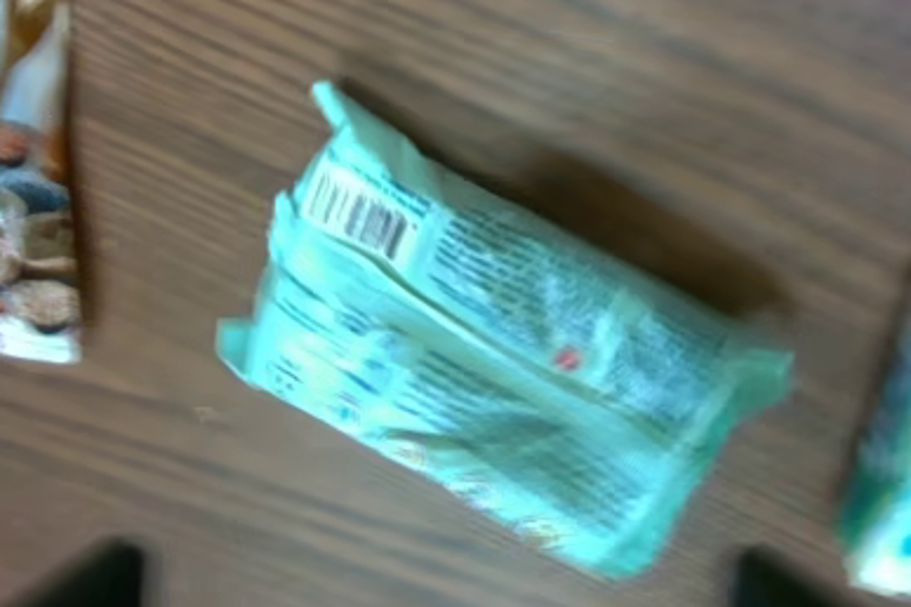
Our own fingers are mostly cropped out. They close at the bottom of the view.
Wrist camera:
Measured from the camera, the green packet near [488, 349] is 7.1 in away.
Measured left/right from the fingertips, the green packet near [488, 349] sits 0.3 in to the right.
